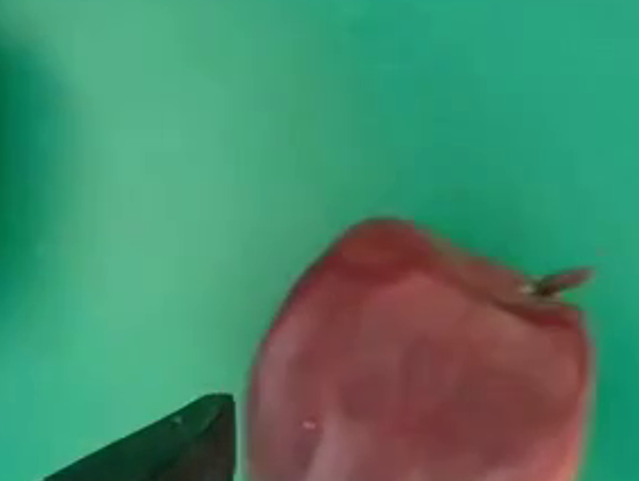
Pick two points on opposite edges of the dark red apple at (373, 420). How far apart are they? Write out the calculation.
Actual span ~ 6.0 cm
Opposite edges: (249, 397), (580, 460)
Apparent span = sqrt((580 - 249)**2 + (460 - 397)**2) = 337 px
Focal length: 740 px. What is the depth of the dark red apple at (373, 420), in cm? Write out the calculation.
Distance from the camera = focal length * actual span / apparent span = 740 * 6.0 / 337 = 13.2 cm
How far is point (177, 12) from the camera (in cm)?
17.9
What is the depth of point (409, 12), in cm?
17.9
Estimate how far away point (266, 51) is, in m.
0.18
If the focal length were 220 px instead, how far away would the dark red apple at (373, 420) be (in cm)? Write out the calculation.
Distance from the camera = focal length * actual span / apparent span = 220 * 6.0 / 337 = 3.9 cm
